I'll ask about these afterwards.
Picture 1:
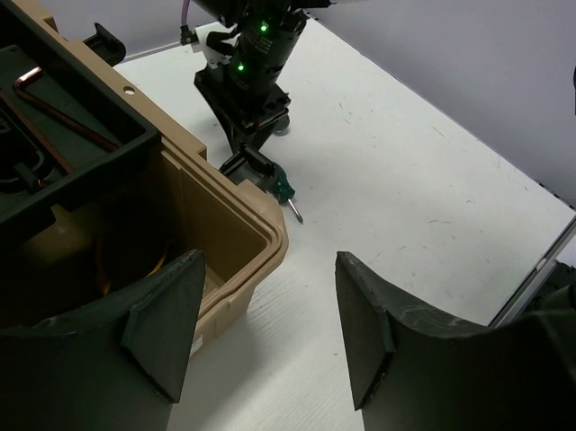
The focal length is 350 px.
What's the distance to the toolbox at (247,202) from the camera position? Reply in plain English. The camera is separated from the toolbox at (247,202) by 11.2 inches.
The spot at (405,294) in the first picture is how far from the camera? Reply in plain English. The spot at (405,294) in the first picture has a depth from the camera of 3.8 inches.
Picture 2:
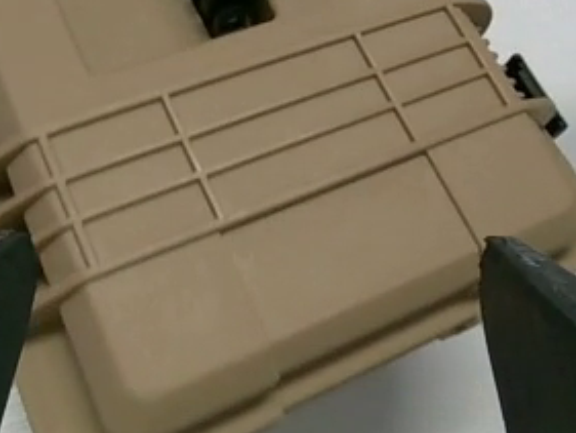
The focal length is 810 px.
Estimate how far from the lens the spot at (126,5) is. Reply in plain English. Judging by eye, the spot at (126,5) is 13.0 inches from the camera.
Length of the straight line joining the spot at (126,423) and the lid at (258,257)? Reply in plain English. The real-world distance between the spot at (126,423) and the lid at (258,257) is approximately 2.8 inches.
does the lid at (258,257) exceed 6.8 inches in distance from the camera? yes
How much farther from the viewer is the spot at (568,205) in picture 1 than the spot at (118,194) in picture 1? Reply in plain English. The offset in depth of the spot at (568,205) in picture 1 relative to the spot at (118,194) in picture 1 is 6.6 inches.
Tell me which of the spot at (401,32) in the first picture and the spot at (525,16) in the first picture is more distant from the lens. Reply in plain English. For the spot at (401,32) in the first picture versus the spot at (525,16) in the first picture, the deeper object is the spot at (401,32) in the first picture.
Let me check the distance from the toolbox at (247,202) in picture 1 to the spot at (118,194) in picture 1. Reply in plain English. The actual distance between the toolbox at (247,202) in picture 1 and the spot at (118,194) in picture 1 is close to 9.7 inches.
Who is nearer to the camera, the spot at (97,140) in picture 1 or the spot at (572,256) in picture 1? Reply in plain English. Between the spot at (97,140) in picture 1 and the spot at (572,256) in picture 1, the lens is nearest to the spot at (97,140) in picture 1.
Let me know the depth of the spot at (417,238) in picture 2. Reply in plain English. The camera sees the spot at (417,238) in picture 2 at a depth of 11.8 inches.
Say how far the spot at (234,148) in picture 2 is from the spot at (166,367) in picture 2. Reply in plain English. The actual distance between the spot at (234,148) in picture 2 and the spot at (166,367) in picture 2 is close to 3.3 inches.
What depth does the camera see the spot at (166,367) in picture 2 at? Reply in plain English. The distance from the camera to the spot at (166,367) in picture 2 is 10.4 inches.
